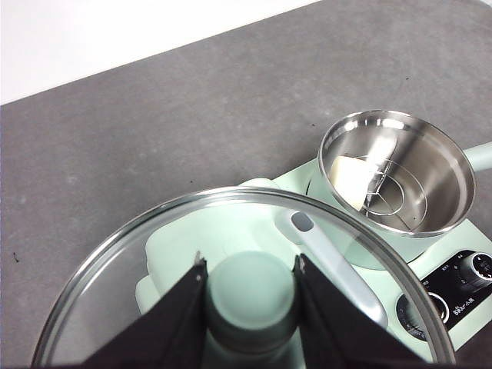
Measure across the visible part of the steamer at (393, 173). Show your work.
Actual size ≈ 15.4 cm
Edge pixels: (323, 139), (468, 211)
Apparent size = √((468 - 323)² + (211 - 139)²) = 162 px
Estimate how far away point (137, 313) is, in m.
0.245
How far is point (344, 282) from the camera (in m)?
0.300
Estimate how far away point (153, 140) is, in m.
0.538
